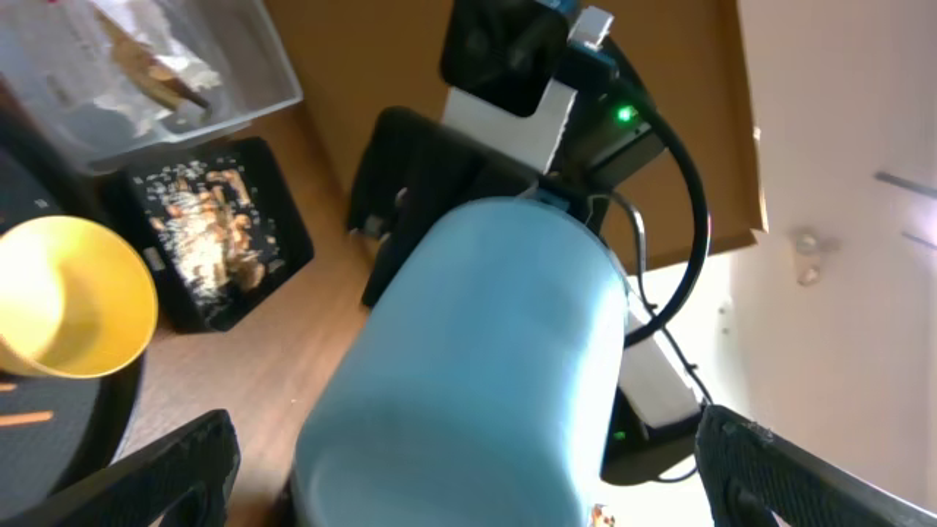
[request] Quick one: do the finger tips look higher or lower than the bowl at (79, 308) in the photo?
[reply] lower
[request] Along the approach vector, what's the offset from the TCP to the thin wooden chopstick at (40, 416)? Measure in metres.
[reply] 0.182
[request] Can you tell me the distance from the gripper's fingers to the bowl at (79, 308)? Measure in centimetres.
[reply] 42.0
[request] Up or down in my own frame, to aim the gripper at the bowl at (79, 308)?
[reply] down
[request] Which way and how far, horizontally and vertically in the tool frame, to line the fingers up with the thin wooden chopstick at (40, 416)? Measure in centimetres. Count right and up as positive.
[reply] [-30.5, -17.2]
